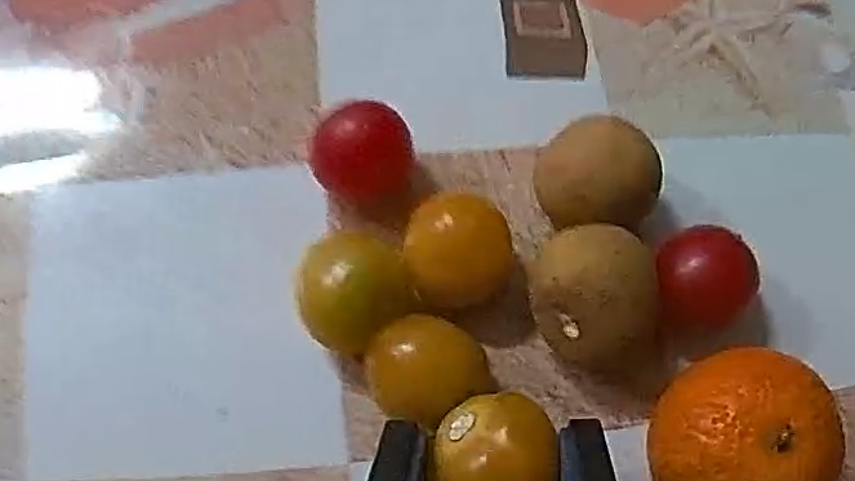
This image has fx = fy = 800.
<question>In pixel coordinates where y counts downward from the top row, which of the yellow tomato at pixel (497, 449) or the kiwi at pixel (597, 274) has the smaller y value?</question>
<answer>The kiwi</answer>
<question>Suppose the image is cut in two down the middle and only the right piece is saved. Is the kiwi in the saved piece?</question>
<answer>Yes</answer>
<question>If every pixel's x is replaced by the image width minus x, which side of the kiwi does the big orange at pixel (747, 431) land on, left or right?</question>
<answer>Left</answer>
<question>A point one quarter of the way from the big orange at pixel (747, 431) toward the yellow tomato at pixel (497, 449) lies on which side of the big orange at pixel (747, 431), left or right?</question>
<answer>Left</answer>
